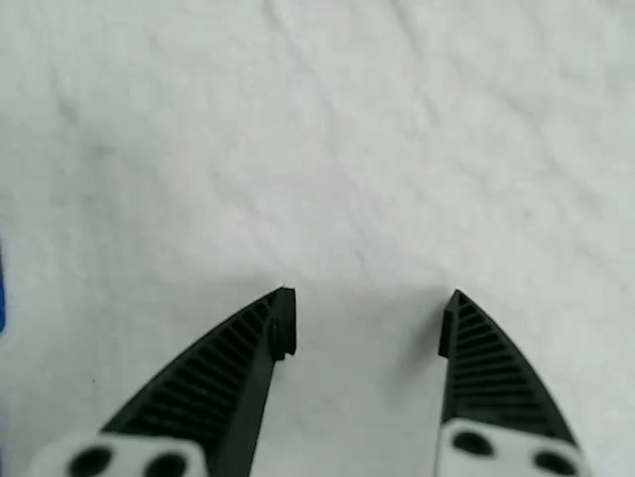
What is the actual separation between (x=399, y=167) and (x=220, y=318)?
0.248 ft

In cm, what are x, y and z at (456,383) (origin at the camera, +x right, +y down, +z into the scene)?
(2.8, 2.9, 9.1)

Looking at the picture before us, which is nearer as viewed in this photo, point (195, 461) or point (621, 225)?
point (195, 461)

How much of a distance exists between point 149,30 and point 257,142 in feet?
0.179

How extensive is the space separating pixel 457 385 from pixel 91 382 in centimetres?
12.5

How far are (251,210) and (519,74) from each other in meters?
0.093

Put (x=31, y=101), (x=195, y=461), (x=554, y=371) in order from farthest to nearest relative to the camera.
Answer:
1. (x=31, y=101)
2. (x=554, y=371)
3. (x=195, y=461)

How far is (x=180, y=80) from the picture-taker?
5.99 inches

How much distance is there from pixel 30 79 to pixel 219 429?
0.150 m

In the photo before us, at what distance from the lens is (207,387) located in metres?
0.091

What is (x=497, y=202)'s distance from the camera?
0.135m

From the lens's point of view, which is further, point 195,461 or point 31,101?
point 31,101

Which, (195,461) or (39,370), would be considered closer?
(195,461)

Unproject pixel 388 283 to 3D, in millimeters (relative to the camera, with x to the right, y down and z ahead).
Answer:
(22, 14, 139)

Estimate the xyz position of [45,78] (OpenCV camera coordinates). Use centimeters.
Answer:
(-9.8, -5.8, 16.2)

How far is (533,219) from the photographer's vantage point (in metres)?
0.133

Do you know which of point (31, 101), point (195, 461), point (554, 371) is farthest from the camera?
point (31, 101)

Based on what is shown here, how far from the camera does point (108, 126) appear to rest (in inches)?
6.18

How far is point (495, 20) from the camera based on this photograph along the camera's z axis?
0.137 m

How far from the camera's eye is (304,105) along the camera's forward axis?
0.145 meters

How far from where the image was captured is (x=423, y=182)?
0.140 meters

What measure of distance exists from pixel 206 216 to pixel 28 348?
0.082 metres

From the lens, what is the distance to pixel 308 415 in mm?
138
